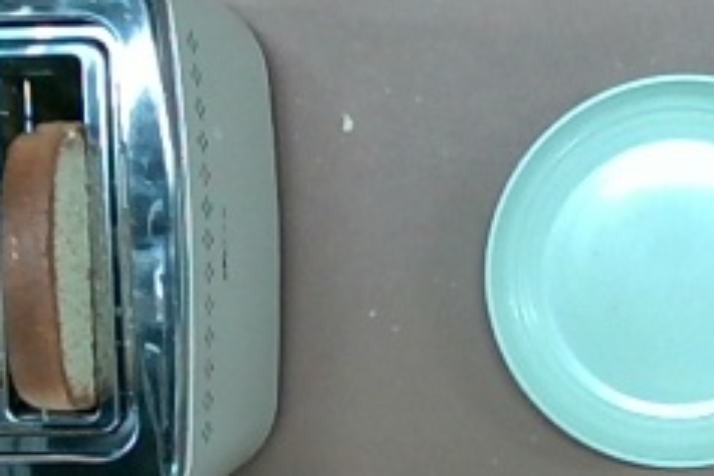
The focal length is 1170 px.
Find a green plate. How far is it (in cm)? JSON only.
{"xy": [679, 275], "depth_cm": 60.5}
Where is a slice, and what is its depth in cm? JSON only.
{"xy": [49, 275], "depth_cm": 40.1}
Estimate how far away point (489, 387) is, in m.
0.62
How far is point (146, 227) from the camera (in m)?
0.44
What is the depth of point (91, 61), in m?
0.43
